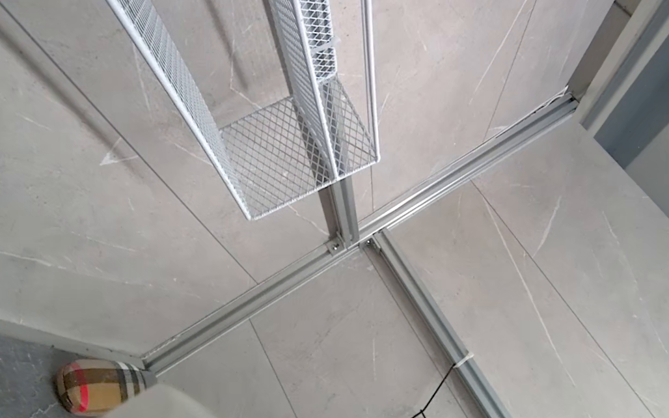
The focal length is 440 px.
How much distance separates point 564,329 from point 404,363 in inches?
11.21

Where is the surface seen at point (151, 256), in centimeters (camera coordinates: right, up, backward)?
(-23.8, -6.0, -56.3)

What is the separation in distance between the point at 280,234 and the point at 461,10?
1.283ft

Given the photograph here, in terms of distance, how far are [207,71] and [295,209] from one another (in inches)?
11.96

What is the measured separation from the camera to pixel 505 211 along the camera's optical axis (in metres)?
0.856

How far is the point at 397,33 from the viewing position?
0.497m

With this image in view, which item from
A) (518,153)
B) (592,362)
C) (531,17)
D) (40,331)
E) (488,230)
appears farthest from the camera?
(518,153)

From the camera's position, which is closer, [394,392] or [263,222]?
[263,222]

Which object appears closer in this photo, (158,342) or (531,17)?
(531,17)

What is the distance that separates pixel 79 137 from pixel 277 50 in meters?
0.190

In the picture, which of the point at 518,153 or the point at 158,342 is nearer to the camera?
the point at 158,342

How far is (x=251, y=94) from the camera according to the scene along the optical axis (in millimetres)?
450

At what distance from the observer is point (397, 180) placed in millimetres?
785

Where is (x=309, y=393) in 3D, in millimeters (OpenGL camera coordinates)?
(-45, -310, -756)

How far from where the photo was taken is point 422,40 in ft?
1.747

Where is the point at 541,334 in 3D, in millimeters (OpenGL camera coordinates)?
(363, -207, -753)

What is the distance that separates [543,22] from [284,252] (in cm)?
51.4

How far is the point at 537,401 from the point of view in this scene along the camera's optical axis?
709 millimetres

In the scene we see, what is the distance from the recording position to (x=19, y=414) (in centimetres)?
41.0

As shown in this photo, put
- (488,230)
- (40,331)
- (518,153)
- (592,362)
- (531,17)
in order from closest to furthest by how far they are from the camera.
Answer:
(40,331)
(531,17)
(592,362)
(488,230)
(518,153)

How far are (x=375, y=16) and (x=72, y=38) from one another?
0.906 feet

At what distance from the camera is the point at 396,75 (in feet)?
1.819

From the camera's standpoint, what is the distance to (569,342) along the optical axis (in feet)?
2.437
